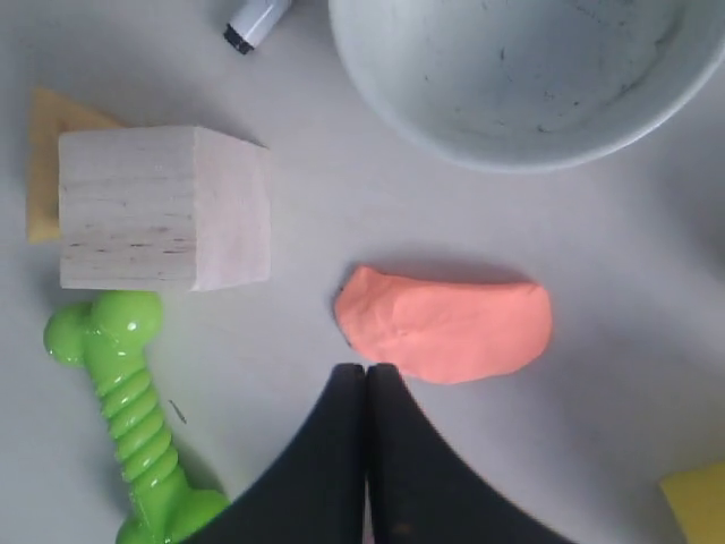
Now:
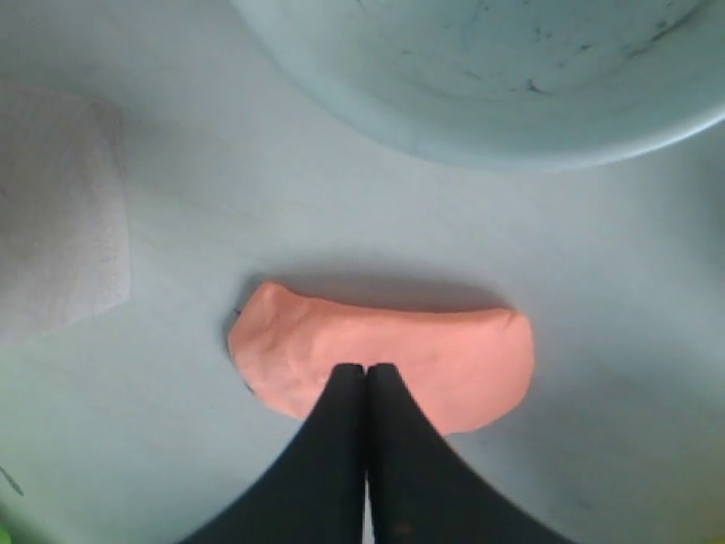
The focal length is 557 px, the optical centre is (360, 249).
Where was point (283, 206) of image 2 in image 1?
[374, 214]
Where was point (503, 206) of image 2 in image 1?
[527, 211]
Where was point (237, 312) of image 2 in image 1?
[341, 289]
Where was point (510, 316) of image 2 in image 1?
[531, 287]
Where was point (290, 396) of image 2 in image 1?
[377, 345]
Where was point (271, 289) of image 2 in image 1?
[364, 271]
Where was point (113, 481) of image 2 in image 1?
[250, 411]
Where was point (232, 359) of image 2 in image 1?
[337, 320]
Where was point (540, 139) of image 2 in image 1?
[532, 156]
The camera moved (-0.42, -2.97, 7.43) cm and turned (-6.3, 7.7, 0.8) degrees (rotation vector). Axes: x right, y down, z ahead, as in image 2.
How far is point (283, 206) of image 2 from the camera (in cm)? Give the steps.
In image 1: (374, 214)
Lens distortion: small
With the camera's turn undone = (374, 214) rotated by (6.3, -7.7, -0.8) degrees = (298, 152)
Parallax in y = 152 - 206 = -54 px
Pixels from centre = 152 - 249 = -97 px
Depth = (focal length · move down - pixels from centre · move ahead) / parallax = (557 · (-2.97) - (-97) · 7.43) / (-54) = (-1654.29 - (-720.71)) / (-54) = -933.58 / (-54) = 17.3 cm
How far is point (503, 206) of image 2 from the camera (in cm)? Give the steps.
In image 1: (527, 211)
Lens distortion: small
With the camera's turn undone = (527, 211) rotated by (6.3, -7.7, -0.8) degrees = (449, 149)
Parallax in y = 149 - 206 = -57 px
Pixels from centre = 149 - 249 = -100 px
Depth = (focal length · move down - pixels from centre · move ahead) / parallax = (557 · (-2.97) - (-100) · 7.43) / (-57) = (-1654.29 - (-743)) / (-57) = -911.29 / (-57) = 16.0 cm
